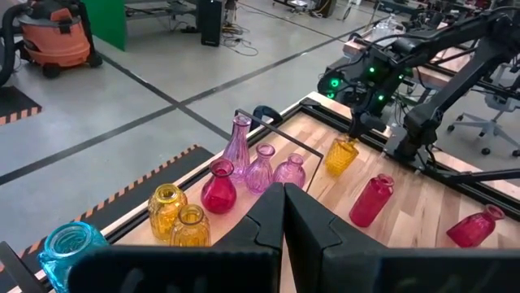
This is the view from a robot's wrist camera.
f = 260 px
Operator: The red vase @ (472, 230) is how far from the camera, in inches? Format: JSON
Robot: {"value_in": 22.6}
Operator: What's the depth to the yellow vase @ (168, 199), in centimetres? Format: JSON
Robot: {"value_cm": 39.9}
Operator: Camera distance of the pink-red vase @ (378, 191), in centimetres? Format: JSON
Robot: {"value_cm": 52.9}
